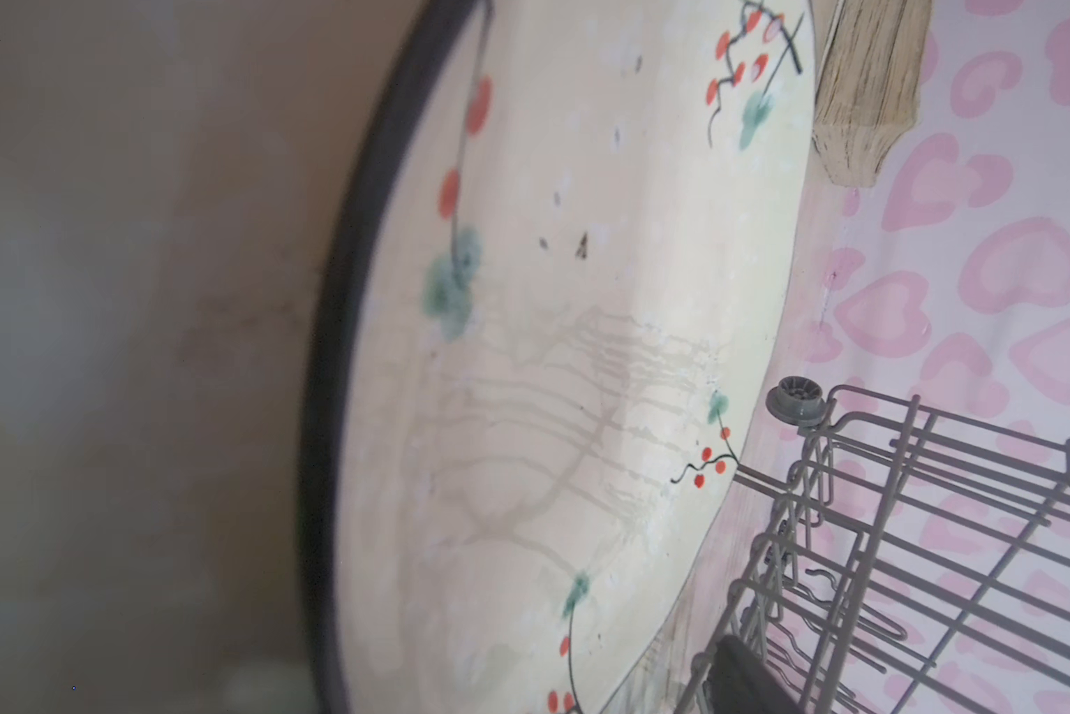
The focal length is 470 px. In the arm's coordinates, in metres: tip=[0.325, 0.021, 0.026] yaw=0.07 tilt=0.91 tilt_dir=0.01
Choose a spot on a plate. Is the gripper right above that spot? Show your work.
Plate: at (558, 277)
Spot straight below the gripper: (479, 607)
Gap right in the picture ≈ 0.028 m
Gap up in the picture ≈ 0.064 m
Picture right, in the arm's axes = (cos(yaw), sin(yaw)) = (cos(0.07), sin(0.07)) = (0.998, 0.070)
Picture up, in the arm's axes = (-sin(yaw), cos(yaw)) = (-0.070, 0.998)
Move = gap right · picture right + gap up · picture up = 0.028 · (0.998, 0.070) + 0.064 · (-0.070, 0.998) = (0.023, 0.066) m
Target = tip + move = (0.325, 0.021) + (0.023, 0.066) = (0.348, 0.087) m
Length of the move = √(0.023² + 0.066²) = 0.070 m
Lined up (within 0.02 m)? 0.070 ≥ 0.02, so no
